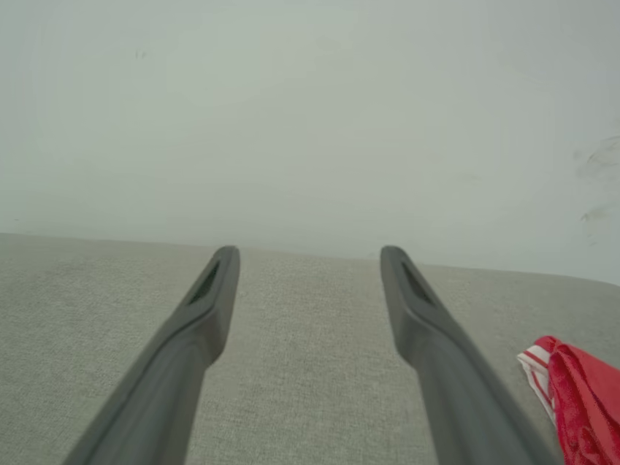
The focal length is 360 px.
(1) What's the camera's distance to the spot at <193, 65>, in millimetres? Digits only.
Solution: 577
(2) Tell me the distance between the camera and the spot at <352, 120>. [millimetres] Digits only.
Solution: 574
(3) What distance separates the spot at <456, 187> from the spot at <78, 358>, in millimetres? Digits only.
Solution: 557
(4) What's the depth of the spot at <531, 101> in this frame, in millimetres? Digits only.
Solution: 524
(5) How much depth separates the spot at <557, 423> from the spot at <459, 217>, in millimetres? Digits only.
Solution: 386
